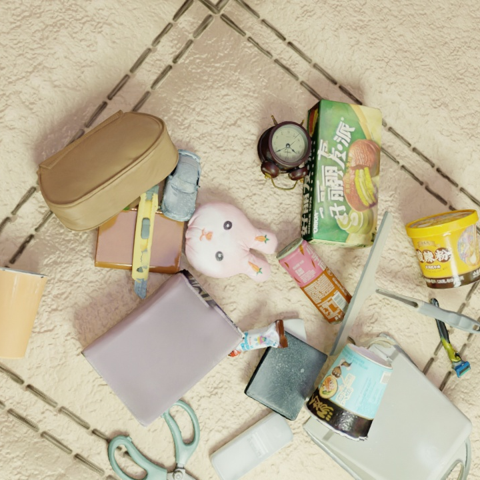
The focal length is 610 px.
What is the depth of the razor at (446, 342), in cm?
107.6
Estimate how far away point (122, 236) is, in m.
0.932
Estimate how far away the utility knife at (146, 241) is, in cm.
93.0
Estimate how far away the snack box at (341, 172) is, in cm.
103.1
